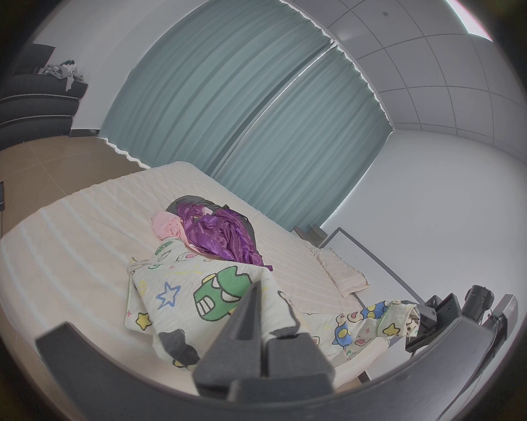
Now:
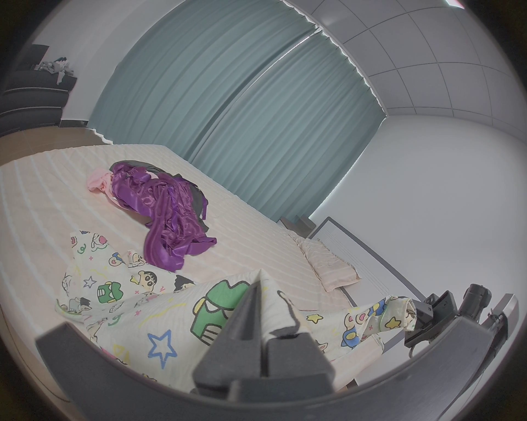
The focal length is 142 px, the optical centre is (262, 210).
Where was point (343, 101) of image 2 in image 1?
[355, 118]
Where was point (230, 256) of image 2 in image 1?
[281, 278]
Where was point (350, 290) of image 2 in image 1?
[360, 294]
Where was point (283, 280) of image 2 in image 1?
[315, 291]
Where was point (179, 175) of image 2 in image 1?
[226, 206]
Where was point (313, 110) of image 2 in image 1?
[328, 127]
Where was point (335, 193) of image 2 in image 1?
[345, 204]
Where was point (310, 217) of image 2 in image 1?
[321, 226]
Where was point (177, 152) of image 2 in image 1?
[201, 169]
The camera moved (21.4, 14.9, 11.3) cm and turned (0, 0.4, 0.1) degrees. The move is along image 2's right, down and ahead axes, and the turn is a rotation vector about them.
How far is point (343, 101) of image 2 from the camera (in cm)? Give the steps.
Same point in image 1: (355, 118)
Lens distortion: too large to triangulate
Depth by eye ≈ 143.6 cm
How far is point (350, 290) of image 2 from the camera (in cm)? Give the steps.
Same point in image 1: (360, 294)
Lens distortion: too large to triangulate
Depth by eye ≈ 101.4 cm
